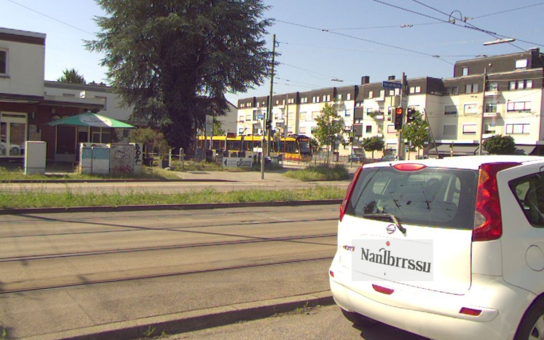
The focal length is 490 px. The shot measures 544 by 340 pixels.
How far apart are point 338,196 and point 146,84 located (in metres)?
36.2

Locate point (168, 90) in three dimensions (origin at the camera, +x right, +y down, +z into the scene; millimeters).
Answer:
(-8028, -5831, 37077)

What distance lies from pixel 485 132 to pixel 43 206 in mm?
63925

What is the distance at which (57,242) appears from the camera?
22.4 feet

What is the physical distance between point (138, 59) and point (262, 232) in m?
29.8

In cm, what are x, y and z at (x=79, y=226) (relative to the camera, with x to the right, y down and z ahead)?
(-338, 96, 832)

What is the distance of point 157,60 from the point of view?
35040 mm

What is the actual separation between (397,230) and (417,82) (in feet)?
248

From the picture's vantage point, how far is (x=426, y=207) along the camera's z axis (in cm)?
384

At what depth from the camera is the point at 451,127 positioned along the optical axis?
74990mm

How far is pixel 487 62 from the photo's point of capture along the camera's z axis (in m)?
73.8

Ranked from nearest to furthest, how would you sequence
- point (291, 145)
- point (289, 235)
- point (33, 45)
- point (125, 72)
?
point (289, 235) → point (33, 45) → point (125, 72) → point (291, 145)

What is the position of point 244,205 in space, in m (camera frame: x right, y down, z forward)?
(-0.72, 0.86, 12.43)

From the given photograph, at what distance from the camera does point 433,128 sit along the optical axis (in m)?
76.5

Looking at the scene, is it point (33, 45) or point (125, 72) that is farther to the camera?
point (125, 72)

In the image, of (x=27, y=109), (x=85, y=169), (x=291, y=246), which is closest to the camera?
(x=291, y=246)

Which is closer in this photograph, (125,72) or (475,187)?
(475,187)

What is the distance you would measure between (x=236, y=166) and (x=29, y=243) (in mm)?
24236

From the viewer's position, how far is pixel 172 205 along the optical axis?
37.7 ft

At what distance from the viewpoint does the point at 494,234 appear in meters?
3.38

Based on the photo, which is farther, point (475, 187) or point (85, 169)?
point (85, 169)

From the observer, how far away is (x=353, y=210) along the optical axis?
419 cm

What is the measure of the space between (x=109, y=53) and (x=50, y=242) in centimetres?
3398
